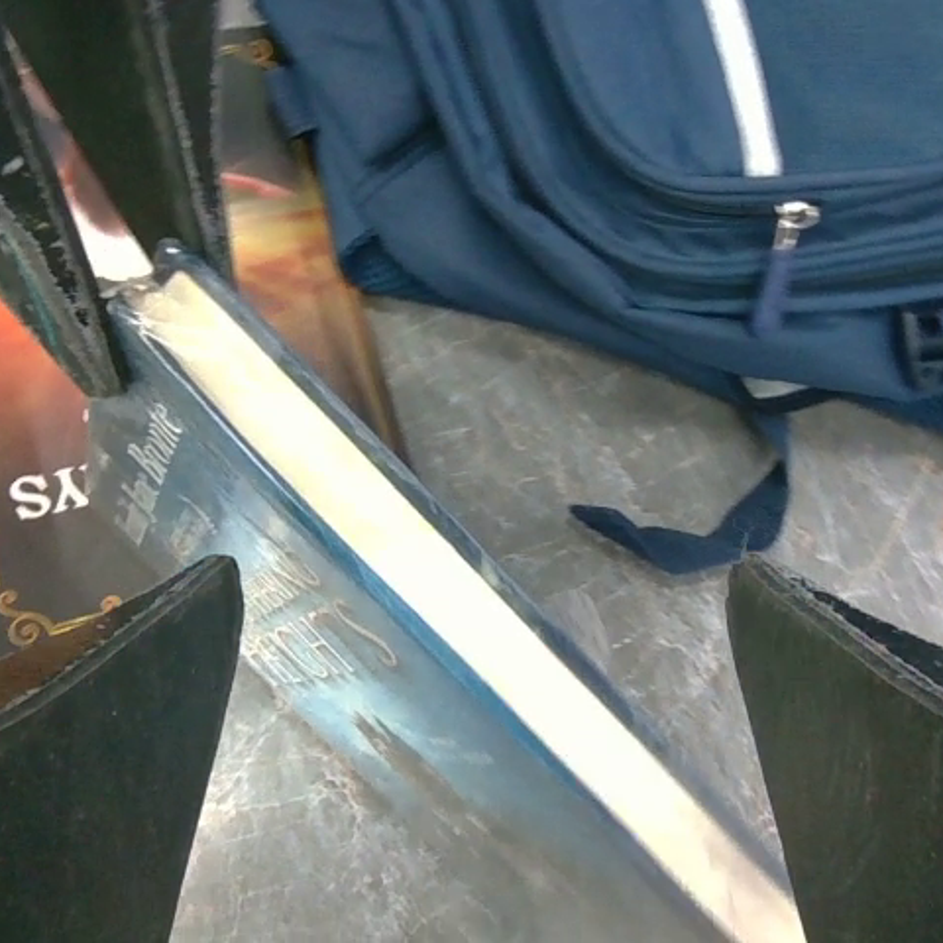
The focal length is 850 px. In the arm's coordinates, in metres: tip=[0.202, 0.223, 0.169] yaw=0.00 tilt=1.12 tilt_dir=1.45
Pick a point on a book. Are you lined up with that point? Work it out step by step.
Book: at (401, 647)
Spot straight below the gripper: (482, 570)
Error right in the picture ~ -0.012 m
Error up in the picture ~ -0.013 m
Picture right, in the arm's axes = (cos(yaw), sin(yaw)) = (cos(0.00), sin(0.00)) = (1.000, 0.000)
Picture up, in the arm's axes = (-sin(yaw), cos(yaw)) = (0.000, 1.000)
Move = error right * picture right + error up * picture up = -0.012 * (1.000, 0.000) + (-0.013) * (0.000, 1.000) = (-0.012, -0.013) m
New position = tip + move = (0.202, 0.223) + (-0.012, -0.013) = (0.190, 0.210) m
Distance to move = sqrt((-0.012)**2 + (-0.013)**2) = 0.018 m
Lined up (within 0.02 m)? 0.018 < 0.02, so yes
